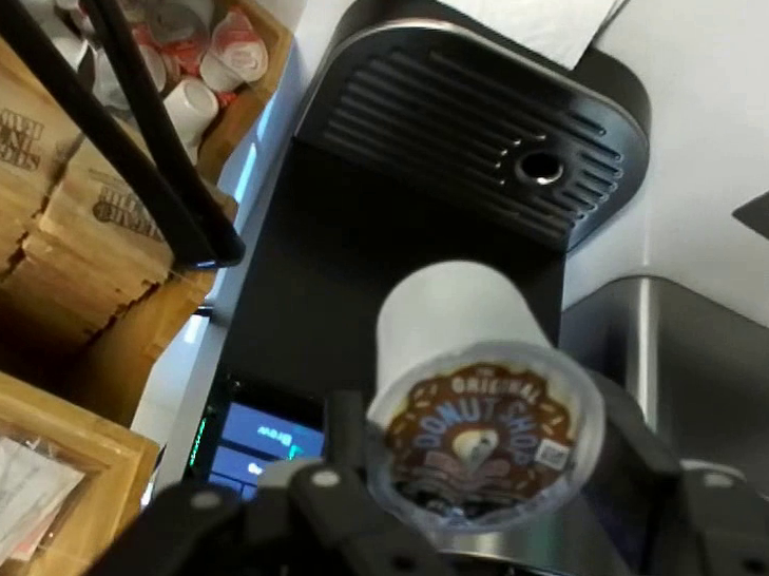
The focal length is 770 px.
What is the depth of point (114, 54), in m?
0.320
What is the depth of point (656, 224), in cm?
53.8
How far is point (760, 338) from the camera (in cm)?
60.1
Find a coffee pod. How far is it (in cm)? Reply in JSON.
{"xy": [486, 414], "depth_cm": 15.0}
